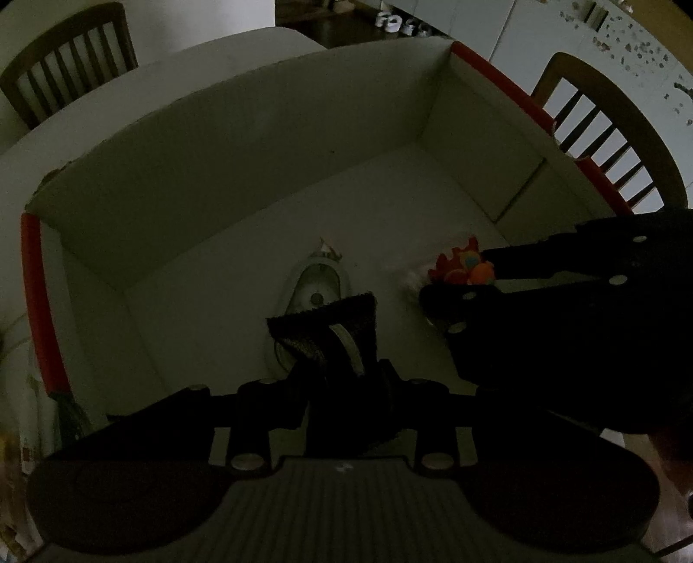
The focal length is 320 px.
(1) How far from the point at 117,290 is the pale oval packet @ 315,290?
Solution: The distance of the pale oval packet @ 315,290 from the point at 117,290 is about 13.5 cm.
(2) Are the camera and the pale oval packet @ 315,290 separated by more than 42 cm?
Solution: No
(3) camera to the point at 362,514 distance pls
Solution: The distance between the lens and the point at 362,514 is 4.8 cm.
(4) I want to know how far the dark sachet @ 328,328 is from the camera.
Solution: Looking through the camera, the dark sachet @ 328,328 is about 11.8 cm away.
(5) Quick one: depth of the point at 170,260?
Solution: The camera is separated from the point at 170,260 by 19.9 cm.
